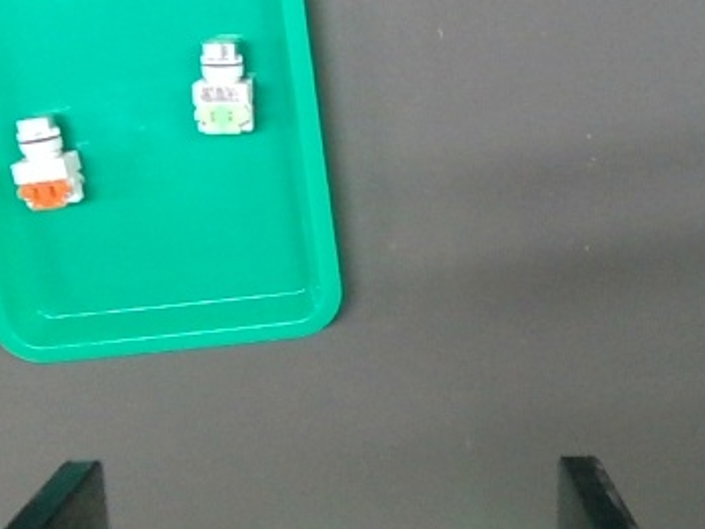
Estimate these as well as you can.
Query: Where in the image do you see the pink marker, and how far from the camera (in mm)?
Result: not visible
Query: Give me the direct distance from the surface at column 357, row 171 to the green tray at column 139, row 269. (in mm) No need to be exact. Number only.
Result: 183
